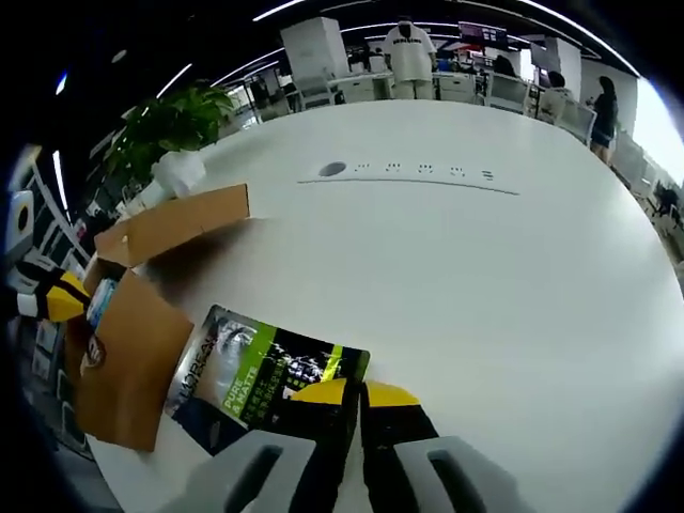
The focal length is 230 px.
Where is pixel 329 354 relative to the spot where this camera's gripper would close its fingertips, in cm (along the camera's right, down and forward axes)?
(-2.7, -0.5, 0.9)

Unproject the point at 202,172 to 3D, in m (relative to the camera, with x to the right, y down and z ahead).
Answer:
(-0.416, -0.283, 0.471)

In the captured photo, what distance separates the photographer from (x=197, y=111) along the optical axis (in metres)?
0.313

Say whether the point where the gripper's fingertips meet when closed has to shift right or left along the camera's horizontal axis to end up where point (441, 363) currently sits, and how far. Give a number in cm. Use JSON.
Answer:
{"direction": "right", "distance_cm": 4.3}

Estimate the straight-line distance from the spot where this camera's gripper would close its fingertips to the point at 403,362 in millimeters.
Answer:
20

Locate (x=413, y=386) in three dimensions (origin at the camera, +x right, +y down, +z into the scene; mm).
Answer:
(35, 66, 120)

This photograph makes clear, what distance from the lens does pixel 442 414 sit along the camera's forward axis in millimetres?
106

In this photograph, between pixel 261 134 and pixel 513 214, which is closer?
pixel 513 214

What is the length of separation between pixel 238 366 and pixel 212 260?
15.0 cm

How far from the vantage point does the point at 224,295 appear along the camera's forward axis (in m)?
0.192

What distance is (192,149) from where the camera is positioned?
369 millimetres

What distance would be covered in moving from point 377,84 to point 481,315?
3164 millimetres

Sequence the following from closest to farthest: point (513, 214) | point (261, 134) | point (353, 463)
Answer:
1. point (353, 463)
2. point (513, 214)
3. point (261, 134)

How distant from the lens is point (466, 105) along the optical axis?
0.504m

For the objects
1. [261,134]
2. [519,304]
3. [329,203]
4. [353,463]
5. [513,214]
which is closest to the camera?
[353,463]

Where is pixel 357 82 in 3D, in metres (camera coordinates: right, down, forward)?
(0.046, -2.390, 2.039)

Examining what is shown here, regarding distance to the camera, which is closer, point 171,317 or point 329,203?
point 171,317

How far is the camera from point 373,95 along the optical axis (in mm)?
2144

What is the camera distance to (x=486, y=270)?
0.156 meters

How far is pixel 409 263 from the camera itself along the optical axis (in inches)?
6.88

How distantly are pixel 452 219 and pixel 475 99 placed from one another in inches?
112.98

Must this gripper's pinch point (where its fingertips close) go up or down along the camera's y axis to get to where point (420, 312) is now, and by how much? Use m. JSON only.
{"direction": "up", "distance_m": 0.030}

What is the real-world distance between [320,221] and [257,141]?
53.9 cm

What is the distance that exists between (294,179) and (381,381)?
294 mm

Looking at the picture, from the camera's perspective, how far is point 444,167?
256 mm

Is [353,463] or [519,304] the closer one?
[353,463]

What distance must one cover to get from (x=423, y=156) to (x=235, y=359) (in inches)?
13.03
